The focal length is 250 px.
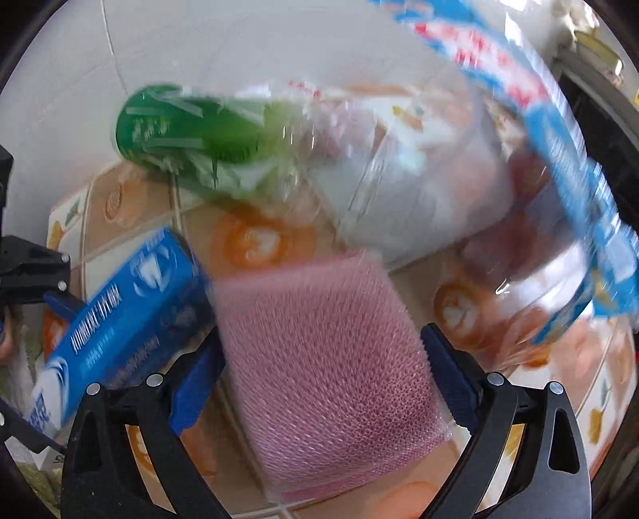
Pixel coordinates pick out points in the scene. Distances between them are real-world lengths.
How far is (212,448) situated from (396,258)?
15.0 cm

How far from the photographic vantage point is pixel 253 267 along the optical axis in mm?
138

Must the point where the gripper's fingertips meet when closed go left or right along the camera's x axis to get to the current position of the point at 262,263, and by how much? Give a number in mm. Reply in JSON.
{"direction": "left", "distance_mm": 38}

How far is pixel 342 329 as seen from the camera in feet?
0.278

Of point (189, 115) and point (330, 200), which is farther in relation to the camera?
point (330, 200)

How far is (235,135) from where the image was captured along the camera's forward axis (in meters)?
0.109

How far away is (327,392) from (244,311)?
41 mm

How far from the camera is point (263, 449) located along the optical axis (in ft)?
0.203

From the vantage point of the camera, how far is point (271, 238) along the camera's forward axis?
14.8cm

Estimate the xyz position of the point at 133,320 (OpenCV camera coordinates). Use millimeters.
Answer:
(-74, 22, 71)

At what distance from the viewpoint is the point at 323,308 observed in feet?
0.290

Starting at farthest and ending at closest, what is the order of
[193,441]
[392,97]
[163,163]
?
[392,97] → [163,163] → [193,441]

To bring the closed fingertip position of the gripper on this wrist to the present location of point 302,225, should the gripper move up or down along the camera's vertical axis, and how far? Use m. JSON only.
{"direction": "up", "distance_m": 0.060}

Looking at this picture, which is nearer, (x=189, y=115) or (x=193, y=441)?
(x=193, y=441)

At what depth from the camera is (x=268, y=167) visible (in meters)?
0.112

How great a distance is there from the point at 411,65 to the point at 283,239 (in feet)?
1.210

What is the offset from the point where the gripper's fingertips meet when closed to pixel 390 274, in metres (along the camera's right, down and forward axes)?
(0.036, -0.030, 0.012)

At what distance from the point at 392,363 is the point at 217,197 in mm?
155

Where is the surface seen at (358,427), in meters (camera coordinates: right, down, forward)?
(0.011, 0.055, 0.069)

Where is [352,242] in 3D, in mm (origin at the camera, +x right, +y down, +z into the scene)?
(15, -13, 149)

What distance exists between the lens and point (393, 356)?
8.2 cm

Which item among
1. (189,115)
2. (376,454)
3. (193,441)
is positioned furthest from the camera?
(189,115)

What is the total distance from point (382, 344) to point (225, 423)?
88 mm

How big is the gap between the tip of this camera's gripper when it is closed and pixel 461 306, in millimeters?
82

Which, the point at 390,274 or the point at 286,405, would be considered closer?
the point at 286,405

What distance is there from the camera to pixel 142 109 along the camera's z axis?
4.10 inches
